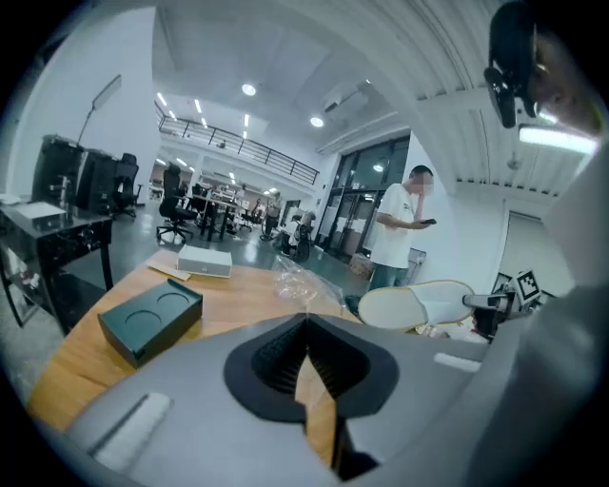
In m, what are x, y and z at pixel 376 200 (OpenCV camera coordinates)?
(2.112, -1.244, 3.790)

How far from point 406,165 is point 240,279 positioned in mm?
4020

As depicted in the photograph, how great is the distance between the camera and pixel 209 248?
2000 mm

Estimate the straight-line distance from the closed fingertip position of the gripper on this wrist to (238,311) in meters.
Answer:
0.43

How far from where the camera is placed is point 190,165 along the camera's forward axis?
14.786ft

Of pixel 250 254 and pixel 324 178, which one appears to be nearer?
pixel 250 254

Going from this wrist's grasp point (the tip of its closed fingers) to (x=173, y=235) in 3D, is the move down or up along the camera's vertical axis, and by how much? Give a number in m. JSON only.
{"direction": "up", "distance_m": 0.181}

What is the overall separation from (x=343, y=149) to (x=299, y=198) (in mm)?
2946

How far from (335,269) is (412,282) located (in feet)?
5.55

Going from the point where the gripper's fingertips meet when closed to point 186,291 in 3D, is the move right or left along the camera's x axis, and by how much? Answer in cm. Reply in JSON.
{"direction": "left", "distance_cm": 32.0}

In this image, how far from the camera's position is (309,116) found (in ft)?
14.55

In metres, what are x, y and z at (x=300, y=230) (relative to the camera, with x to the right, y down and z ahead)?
(-0.059, -0.256, 2.909)

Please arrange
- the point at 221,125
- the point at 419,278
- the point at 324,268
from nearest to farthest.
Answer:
the point at 419,278
the point at 324,268
the point at 221,125

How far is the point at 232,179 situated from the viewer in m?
5.43

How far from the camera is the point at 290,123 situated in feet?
16.32

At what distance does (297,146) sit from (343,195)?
3.14 metres

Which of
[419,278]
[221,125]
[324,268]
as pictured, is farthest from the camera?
[221,125]

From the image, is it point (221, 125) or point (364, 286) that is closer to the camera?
point (364, 286)

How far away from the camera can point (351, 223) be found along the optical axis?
4564 mm

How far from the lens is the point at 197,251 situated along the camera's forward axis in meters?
0.60

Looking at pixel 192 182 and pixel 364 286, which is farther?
pixel 192 182

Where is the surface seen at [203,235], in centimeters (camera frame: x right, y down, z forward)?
(-192.7, -15.0, 244.5)

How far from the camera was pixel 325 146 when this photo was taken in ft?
18.08

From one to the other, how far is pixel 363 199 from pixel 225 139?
5703 millimetres

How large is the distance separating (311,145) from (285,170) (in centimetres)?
183.2

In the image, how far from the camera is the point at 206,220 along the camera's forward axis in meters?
2.47

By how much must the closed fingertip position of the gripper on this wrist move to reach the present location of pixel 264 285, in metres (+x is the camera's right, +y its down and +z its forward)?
(-0.198, 0.155, 0.562)
